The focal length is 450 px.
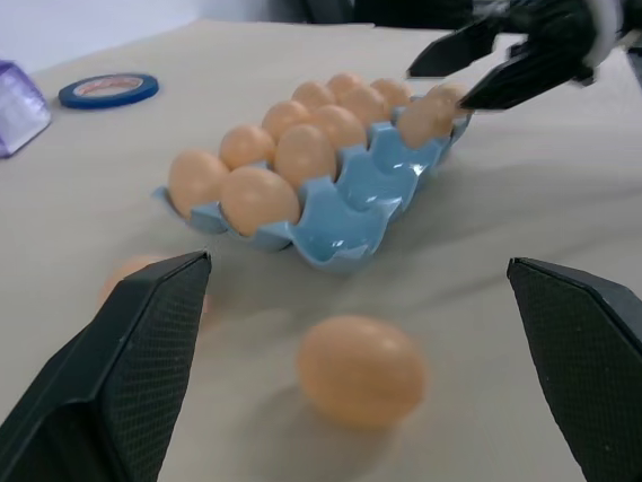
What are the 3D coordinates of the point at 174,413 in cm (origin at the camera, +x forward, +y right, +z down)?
(8.0, -2.6, 3.1)

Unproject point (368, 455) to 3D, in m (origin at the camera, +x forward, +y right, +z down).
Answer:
(0.151, 0.016, 0.074)

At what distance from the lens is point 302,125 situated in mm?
278

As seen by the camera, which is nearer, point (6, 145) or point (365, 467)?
point (365, 467)

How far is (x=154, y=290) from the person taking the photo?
0.243ft

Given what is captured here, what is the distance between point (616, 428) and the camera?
0.07 m

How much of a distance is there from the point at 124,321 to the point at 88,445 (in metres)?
0.02

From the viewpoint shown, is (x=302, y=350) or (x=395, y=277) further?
(x=395, y=277)

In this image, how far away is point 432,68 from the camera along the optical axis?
34.0 cm

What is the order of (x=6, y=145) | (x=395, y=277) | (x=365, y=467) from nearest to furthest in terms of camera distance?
(x=365, y=467) < (x=395, y=277) < (x=6, y=145)

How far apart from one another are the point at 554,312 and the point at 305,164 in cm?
19.4

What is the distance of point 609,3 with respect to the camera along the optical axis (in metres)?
0.25

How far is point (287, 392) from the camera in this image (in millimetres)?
175

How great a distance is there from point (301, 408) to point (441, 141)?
198 mm

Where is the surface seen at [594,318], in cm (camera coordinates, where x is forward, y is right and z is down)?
(7.1, 4.5, 1.3)

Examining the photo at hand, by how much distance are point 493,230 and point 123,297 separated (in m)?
0.23

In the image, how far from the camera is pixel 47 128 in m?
0.46

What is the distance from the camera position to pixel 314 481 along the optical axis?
0.477 feet

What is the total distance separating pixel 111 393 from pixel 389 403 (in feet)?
0.37

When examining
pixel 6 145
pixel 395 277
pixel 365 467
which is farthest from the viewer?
pixel 6 145

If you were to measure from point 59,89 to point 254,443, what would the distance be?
578 mm

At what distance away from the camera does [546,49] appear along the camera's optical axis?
0.863ft

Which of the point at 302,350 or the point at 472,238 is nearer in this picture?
the point at 302,350
